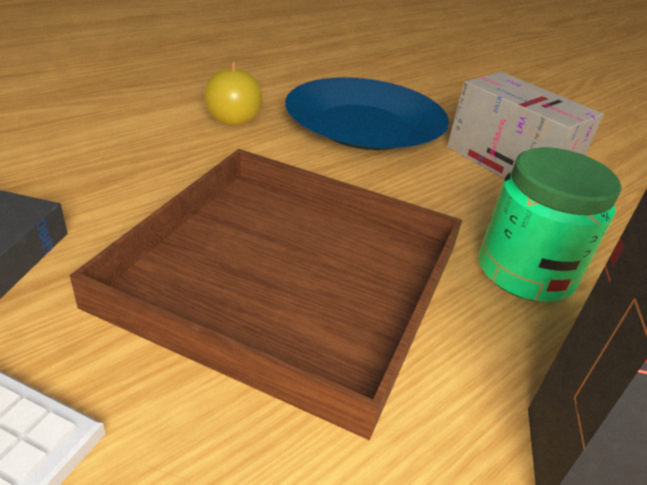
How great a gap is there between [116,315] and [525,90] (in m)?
0.459

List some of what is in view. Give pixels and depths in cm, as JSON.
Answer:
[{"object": "plate", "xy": [366, 113], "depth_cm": 66.7}, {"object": "tray", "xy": [279, 284], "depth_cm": 40.9}, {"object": "box", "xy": [517, 122], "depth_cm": 54.5}, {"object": "jar", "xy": [548, 223], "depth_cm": 37.9}]

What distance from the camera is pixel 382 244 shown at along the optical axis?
461 mm

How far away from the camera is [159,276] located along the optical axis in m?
0.404

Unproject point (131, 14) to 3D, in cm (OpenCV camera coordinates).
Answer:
(-31.6, -37.4, 89.6)

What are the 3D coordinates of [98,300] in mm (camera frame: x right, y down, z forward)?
(-148, 38, 357)

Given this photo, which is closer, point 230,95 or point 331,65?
point 230,95

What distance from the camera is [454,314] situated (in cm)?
40.6

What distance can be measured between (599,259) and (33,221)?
18.21 inches

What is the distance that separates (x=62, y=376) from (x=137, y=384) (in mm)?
46

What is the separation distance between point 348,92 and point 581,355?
0.494 m

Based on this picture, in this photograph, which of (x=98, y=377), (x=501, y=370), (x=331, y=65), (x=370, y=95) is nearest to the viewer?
(x=98, y=377)

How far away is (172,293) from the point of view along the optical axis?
0.391 metres

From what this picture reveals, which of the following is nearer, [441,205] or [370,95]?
[441,205]

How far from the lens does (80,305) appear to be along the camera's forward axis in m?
0.370

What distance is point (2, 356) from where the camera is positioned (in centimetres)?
33.7

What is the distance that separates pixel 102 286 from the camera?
13.79 inches

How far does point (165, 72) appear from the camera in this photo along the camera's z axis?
0.719m
